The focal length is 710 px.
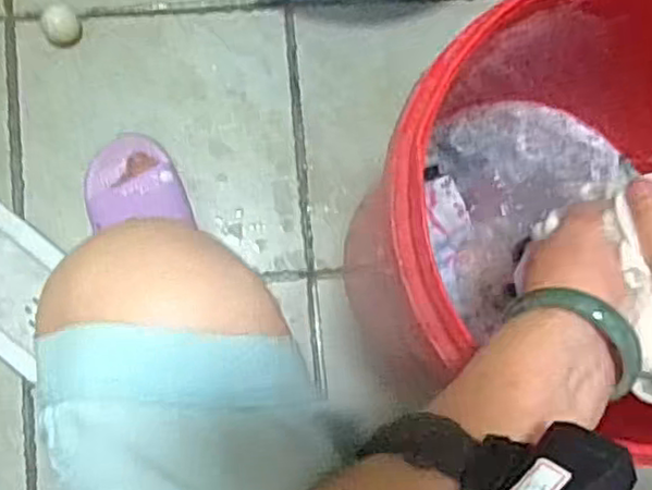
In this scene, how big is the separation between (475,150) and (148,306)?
17.85 inches

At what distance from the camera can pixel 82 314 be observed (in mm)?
262

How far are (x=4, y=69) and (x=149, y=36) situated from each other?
159 mm

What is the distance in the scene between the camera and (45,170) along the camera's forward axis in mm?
738

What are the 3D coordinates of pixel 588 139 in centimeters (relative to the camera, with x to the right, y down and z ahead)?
(23.3, -9.4, 67.0)

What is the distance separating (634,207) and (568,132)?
0.953ft

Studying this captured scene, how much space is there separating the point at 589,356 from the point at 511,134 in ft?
1.131

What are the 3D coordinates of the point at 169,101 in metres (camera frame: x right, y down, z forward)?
(-0.171, -0.154, 0.764)

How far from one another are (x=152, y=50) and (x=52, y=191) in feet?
0.613

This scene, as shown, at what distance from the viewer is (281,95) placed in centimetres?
77.8

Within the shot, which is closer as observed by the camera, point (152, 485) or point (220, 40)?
point (152, 485)

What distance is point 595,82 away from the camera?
672 millimetres

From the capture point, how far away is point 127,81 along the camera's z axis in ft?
2.505

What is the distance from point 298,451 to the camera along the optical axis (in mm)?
287

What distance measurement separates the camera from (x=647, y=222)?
39.0 cm

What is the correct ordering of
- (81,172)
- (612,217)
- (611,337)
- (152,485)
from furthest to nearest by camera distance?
1. (81,172)
2. (612,217)
3. (611,337)
4. (152,485)

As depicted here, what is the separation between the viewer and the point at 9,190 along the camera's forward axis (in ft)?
2.377

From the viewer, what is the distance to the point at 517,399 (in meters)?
0.329

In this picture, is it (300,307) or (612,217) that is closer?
(612,217)

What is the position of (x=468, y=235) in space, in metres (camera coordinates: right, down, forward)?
(0.124, -0.007, 0.648)

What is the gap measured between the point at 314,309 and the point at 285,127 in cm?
19.8

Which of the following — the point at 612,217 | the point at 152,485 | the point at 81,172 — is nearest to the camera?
the point at 152,485

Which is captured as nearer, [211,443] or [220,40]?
[211,443]
